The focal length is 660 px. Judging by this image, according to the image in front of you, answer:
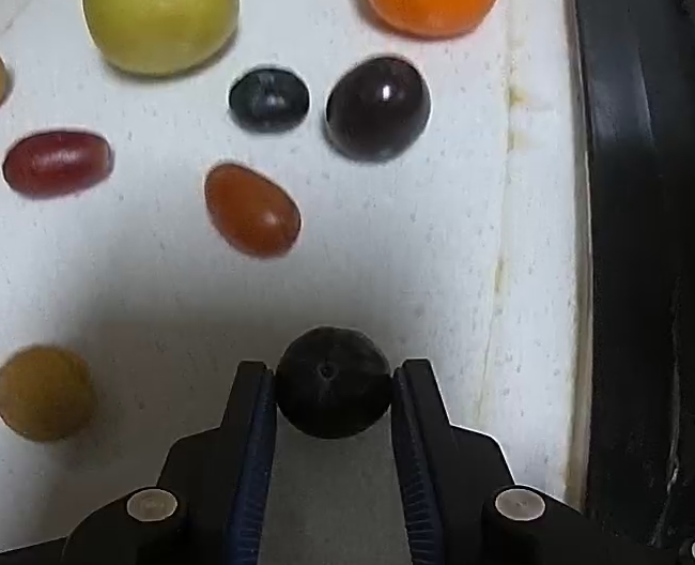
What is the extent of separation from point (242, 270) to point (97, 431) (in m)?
0.053

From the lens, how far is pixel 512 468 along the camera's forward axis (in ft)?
0.438

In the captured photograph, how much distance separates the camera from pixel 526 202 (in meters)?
0.167

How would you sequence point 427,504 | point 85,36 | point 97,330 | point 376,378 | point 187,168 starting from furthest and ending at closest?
point 85,36
point 187,168
point 97,330
point 376,378
point 427,504

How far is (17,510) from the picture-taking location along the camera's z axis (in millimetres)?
131

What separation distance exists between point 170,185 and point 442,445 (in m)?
0.113

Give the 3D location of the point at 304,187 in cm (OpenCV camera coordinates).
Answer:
(-1.1, -2.5, 17.2)

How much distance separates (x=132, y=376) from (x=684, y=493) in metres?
0.125

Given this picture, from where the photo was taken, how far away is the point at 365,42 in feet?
0.661

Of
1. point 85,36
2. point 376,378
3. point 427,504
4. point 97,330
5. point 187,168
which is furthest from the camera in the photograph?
point 85,36

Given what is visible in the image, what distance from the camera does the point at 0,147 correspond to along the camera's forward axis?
18.6 centimetres

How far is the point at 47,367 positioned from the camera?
128 millimetres

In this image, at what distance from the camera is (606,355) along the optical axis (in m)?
0.139

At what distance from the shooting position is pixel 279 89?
17.5 cm

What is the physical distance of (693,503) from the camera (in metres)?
0.121

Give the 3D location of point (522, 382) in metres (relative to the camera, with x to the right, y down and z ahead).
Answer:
(0.039, 0.023, 0.143)

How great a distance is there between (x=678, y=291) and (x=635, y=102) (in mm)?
65

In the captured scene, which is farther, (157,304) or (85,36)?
(85,36)

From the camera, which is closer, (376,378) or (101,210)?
(376,378)

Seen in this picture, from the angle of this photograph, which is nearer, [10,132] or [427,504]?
[427,504]

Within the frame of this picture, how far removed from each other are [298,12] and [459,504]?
0.180m

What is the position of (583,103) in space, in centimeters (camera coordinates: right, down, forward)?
(7.1, -5.2, 18.4)

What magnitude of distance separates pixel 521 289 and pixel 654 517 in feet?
0.206
